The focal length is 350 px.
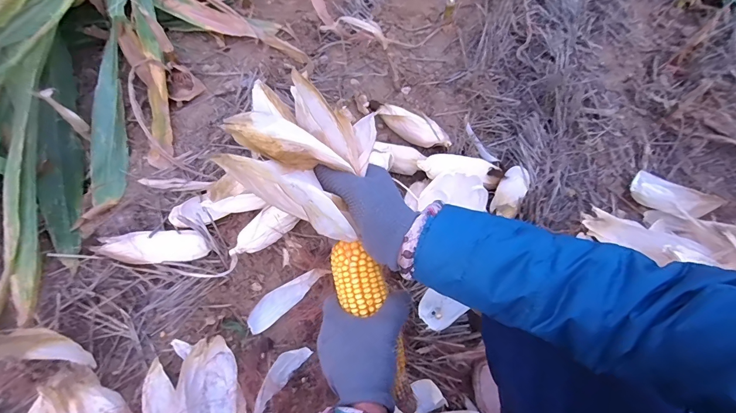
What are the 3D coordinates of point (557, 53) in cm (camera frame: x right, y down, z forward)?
(58.8, -47.5, 110.0)

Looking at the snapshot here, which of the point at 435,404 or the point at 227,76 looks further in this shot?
the point at 227,76

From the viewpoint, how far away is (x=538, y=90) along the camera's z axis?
3.341 feet

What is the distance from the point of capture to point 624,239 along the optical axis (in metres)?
0.704

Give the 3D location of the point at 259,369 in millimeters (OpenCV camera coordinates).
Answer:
(-200, 302, 657)

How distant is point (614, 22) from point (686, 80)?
294 millimetres

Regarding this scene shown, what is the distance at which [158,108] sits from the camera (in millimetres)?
938

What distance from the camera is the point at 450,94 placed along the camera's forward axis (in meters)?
1.030

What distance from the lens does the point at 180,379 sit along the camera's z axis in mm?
598

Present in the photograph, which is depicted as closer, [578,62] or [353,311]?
[353,311]

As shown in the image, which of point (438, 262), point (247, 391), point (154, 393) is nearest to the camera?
point (438, 262)

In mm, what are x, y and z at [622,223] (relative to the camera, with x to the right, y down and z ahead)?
(514, 35, 716)

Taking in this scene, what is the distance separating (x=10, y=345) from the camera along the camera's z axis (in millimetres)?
550

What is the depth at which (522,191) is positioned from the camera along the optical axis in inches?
31.83

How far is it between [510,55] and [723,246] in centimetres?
75.6

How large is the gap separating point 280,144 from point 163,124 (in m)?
0.759

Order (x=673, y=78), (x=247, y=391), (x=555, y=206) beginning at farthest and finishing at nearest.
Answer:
(x=673, y=78), (x=555, y=206), (x=247, y=391)

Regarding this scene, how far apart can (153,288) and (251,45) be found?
760mm

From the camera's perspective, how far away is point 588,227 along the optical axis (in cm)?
72.2

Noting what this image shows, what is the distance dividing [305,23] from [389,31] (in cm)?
27.2

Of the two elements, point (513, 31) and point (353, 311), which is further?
point (513, 31)

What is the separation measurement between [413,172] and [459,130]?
21.5 centimetres

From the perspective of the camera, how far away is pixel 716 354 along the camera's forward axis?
19.8 cm
